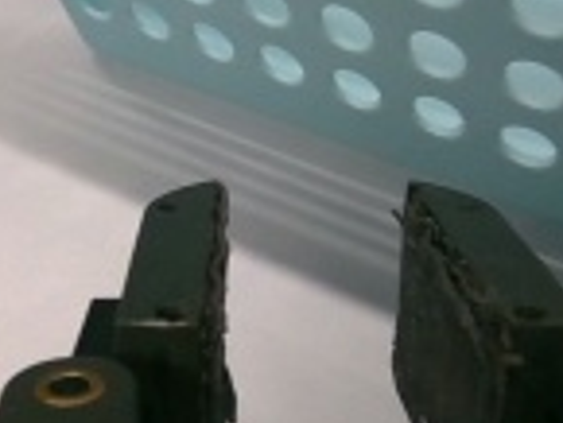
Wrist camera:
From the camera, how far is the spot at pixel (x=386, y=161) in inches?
around 6.3 inches
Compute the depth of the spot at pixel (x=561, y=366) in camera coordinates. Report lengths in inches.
around 2.8 inches
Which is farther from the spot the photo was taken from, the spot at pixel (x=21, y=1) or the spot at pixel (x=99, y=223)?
the spot at pixel (x=21, y=1)
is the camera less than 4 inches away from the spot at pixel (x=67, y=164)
nope
